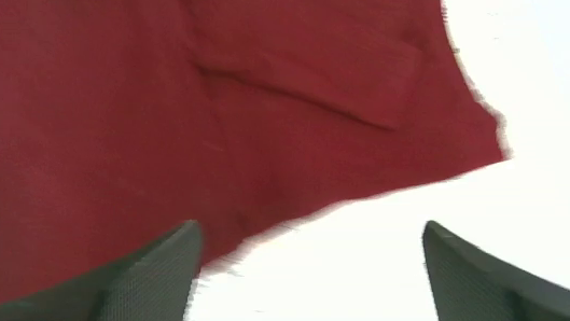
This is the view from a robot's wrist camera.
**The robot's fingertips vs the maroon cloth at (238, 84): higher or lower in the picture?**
lower

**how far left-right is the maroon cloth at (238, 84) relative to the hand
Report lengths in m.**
0.057 left

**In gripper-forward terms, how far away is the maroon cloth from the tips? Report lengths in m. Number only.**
0.181

